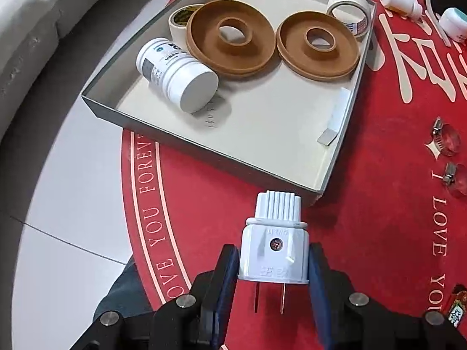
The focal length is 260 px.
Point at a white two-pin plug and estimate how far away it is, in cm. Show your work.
Location: (276, 240)
Opposite edges: (240, 250), (308, 253)
Size in the image = √((308 - 240)² + (253 - 250)²) = 68 px
Physical size ≈ 2.8 cm
Distance = focal length · physical size / size in the image = 260 · 2.8 / 68 = 10.7 cm
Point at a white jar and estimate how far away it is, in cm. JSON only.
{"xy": [175, 75], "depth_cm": 16.6}
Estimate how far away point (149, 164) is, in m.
0.18
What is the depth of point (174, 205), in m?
0.18
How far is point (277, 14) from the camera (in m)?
0.26
